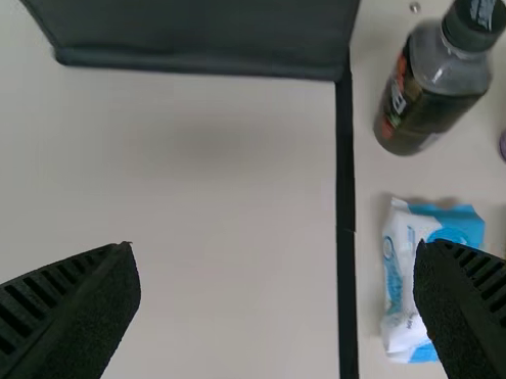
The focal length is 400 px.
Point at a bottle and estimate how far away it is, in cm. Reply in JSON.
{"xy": [442, 74], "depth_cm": 29.5}
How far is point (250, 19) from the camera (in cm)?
35.9
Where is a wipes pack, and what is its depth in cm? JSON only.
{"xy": [412, 224], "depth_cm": 35.3}
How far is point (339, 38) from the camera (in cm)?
38.5
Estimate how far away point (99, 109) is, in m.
0.40
